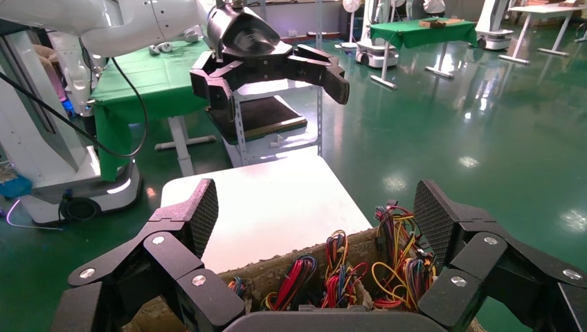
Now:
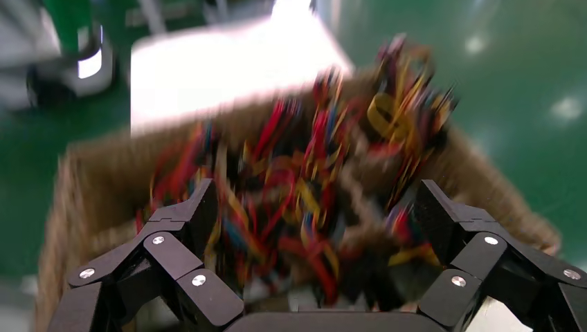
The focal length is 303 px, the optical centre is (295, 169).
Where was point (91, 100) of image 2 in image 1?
[113, 215]
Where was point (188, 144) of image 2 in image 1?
hidden
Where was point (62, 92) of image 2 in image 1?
[89, 208]
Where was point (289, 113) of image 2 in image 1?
[305, 266]
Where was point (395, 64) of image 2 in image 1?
[390, 222]
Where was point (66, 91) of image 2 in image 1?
[92, 207]
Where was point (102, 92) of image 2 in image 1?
[126, 207]
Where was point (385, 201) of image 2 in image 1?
out of view
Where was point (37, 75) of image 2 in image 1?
[72, 193]
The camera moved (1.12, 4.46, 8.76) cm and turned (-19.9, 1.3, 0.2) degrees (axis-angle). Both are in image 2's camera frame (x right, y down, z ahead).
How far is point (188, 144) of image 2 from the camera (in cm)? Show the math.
Same point in image 1: hidden, so can't triangulate
Depth by eye ≈ 31.8 cm
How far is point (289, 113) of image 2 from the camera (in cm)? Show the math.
Same point in image 1: (305, 266)
Lens distortion: small
Corrected for the turn = (305, 266) rotated by (19.9, -1.3, -0.2) degrees = (298, 158)
Parallax in y = 158 - 113 = 45 px
Pixels from centre = 158 - 169 = -11 px
Depth = (focal length * move down - pixels from centre * move ahead) / parallax = (303 * 4.46 - (-11) * 8.76) / 45 = (1351.38 - (-96.36)) / 45 = 1447.74 / 45 = 32.2 cm
